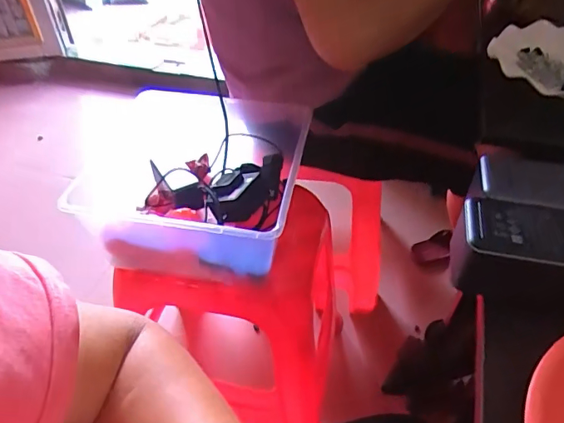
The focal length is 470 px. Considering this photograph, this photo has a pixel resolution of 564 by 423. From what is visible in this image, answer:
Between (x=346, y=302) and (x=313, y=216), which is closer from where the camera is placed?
(x=313, y=216)

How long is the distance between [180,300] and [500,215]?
1.752 ft

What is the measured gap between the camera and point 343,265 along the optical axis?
111.2cm

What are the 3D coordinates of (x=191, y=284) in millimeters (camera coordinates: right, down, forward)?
(-135, 109, 709)

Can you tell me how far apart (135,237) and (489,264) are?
450 millimetres

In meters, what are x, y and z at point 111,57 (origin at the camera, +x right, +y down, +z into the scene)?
(-0.803, -0.729, 2.231)

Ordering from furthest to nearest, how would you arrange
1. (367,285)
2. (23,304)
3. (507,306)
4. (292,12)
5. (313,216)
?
(367,285)
(313,216)
(292,12)
(507,306)
(23,304)

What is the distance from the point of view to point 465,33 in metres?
0.866

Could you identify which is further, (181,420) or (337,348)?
(337,348)

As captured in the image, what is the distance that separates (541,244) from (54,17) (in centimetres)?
196.1

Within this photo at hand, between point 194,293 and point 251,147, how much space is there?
27.2 cm

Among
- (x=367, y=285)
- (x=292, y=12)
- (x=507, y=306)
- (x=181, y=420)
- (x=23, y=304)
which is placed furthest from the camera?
(x=367, y=285)

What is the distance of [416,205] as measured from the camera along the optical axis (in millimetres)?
1648

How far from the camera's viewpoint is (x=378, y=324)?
1173mm

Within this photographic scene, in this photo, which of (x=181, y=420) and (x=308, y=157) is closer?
(x=181, y=420)

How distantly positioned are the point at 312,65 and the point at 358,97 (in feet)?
0.680

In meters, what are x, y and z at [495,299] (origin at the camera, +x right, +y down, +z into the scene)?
(0.153, 0.063, 0.339)

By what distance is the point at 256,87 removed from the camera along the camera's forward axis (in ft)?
2.719

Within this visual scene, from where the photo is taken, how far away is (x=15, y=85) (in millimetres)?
2065

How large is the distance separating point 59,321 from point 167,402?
0.079 m

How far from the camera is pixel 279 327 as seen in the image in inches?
29.88

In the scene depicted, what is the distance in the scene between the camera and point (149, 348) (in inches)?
12.11

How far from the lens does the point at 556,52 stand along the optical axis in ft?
1.934
